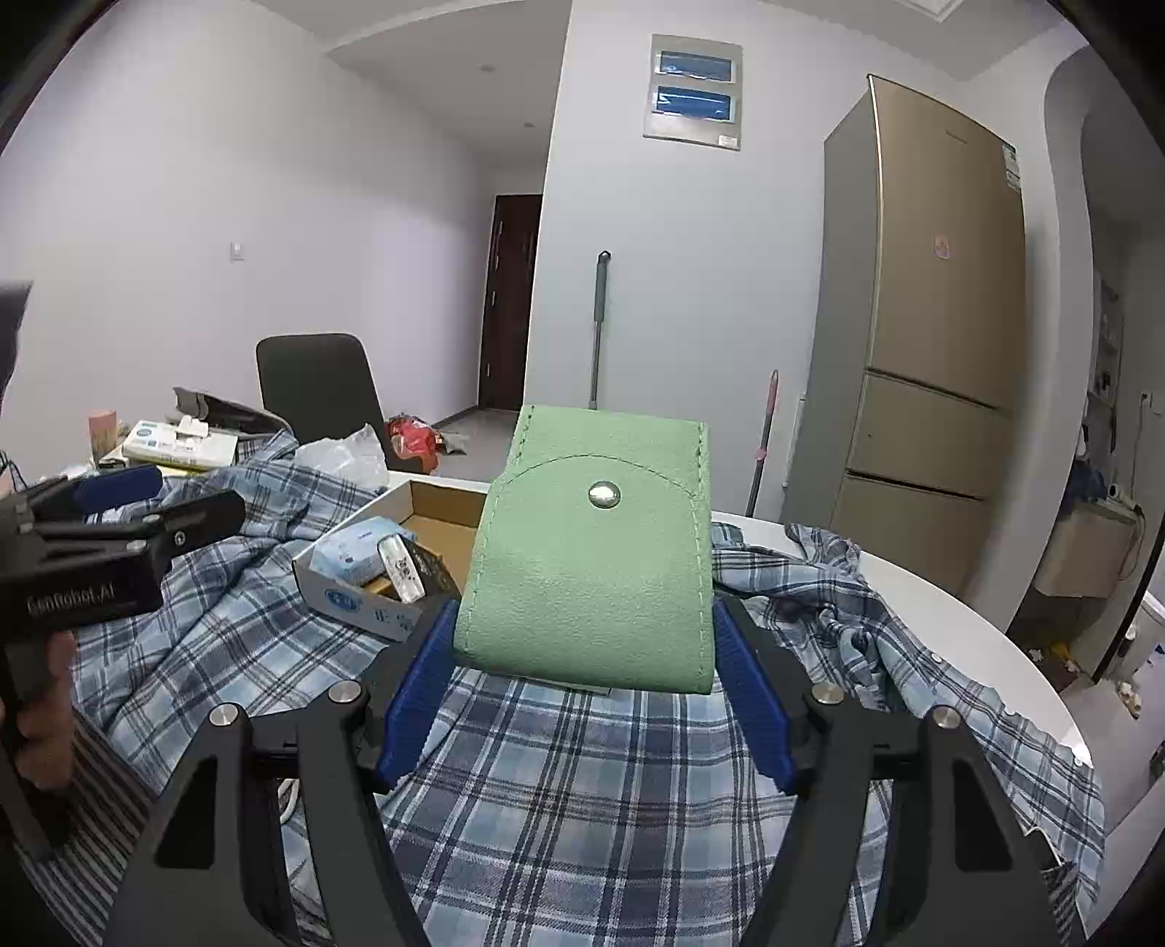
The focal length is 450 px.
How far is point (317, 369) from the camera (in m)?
0.927
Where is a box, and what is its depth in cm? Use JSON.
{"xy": [443, 517], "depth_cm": 44.7}
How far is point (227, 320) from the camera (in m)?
1.341
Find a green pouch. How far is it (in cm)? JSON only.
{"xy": [580, 590], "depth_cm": 12.2}
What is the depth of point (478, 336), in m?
4.107
